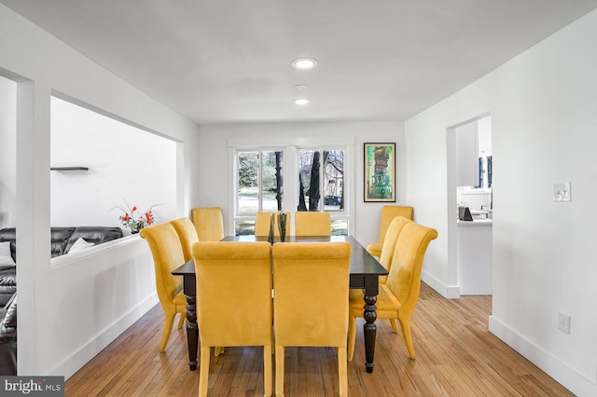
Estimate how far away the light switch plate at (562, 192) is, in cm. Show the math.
Endpoints: (562, 183), (562, 201)
Physical size ≈ 12.3 cm
Size in the image = 201 - 183 = 18 px
Focal length ≈ 320 px
Depth = focal length × physical size / size in the image = 320 × 12.3 / 18 = 218.7 cm
